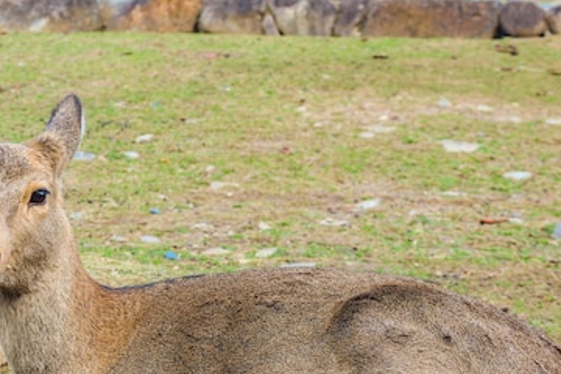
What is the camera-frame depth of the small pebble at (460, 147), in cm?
1253.1
